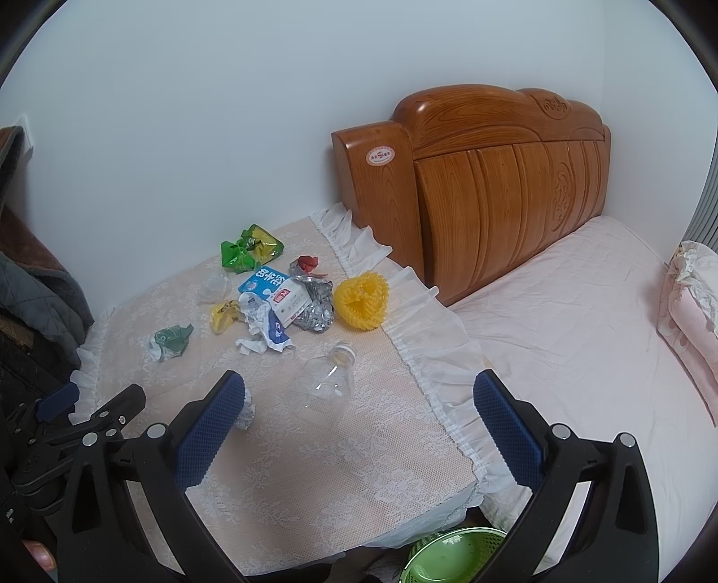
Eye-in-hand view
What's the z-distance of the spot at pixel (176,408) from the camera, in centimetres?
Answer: 32.4 cm.
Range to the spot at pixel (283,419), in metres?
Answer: 0.309 m.
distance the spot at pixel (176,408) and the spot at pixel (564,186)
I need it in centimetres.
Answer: 120.6 cm.
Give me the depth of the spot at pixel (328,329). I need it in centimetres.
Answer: 39.6 cm.
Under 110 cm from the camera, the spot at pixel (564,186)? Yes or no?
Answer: Yes.
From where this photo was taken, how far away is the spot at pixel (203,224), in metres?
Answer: 0.503 m.
